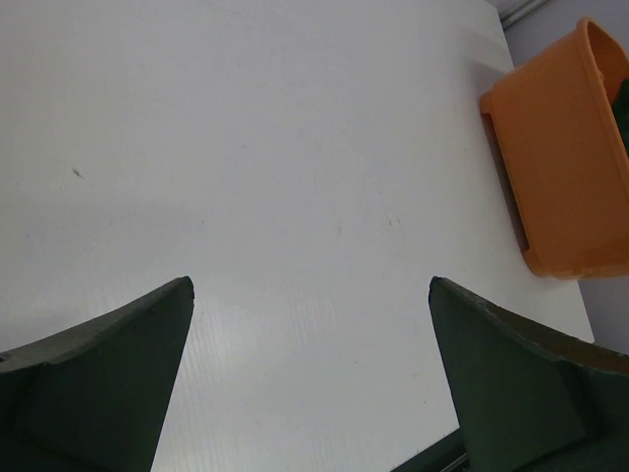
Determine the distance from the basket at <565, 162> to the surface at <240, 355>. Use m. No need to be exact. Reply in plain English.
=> Close to 0.53 m.
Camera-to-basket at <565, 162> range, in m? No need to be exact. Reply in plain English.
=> I'd say 0.56 m.
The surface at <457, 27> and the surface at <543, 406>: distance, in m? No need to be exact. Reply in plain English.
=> Somewhere around 0.77 m.
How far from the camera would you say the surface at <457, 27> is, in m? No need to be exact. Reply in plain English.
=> Around 0.70 m.
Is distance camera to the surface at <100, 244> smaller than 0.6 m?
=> Yes
